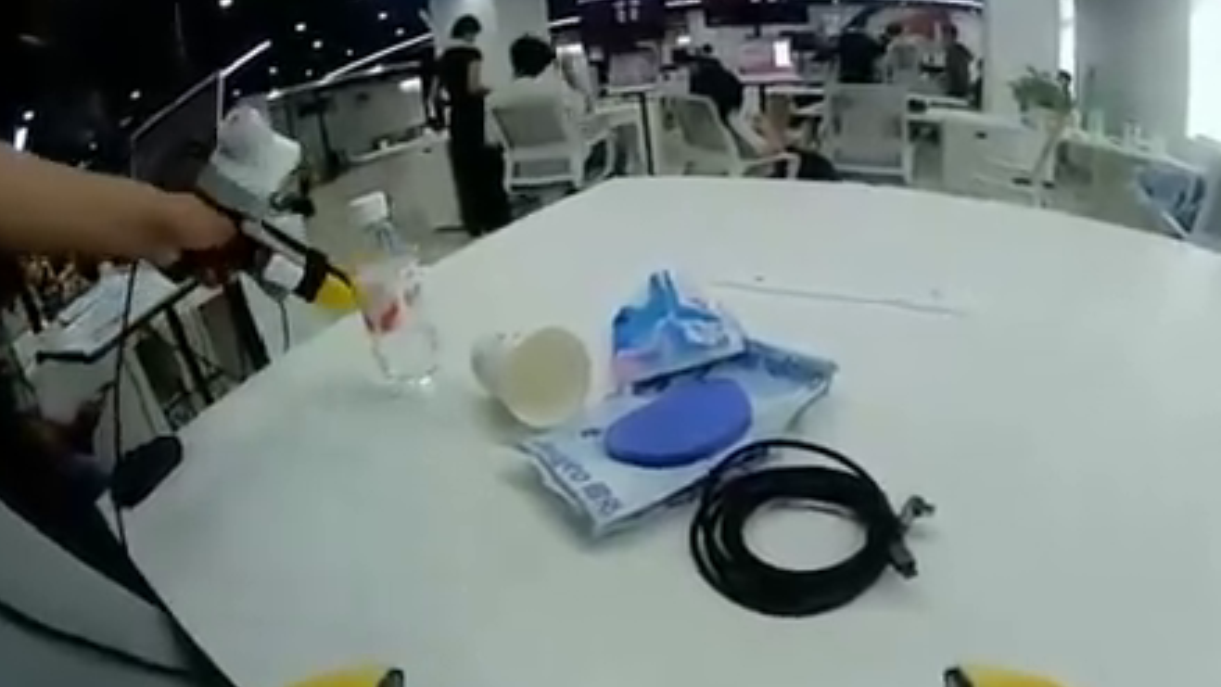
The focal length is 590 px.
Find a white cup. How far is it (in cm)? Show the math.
Pixel: (540, 368)
Opposite edges: (476, 378), (591, 378)
Span in the image = 591 - 476 = 115 px
Actual span ~ 8.5 cm
Depth = focal length * actual span / span in the image = 590 * 8.5 / 115 = 43.6 cm
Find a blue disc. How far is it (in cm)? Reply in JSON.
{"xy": [691, 421], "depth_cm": 39.0}
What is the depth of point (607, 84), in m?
3.357
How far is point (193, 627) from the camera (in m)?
0.268
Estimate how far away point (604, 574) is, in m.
0.302
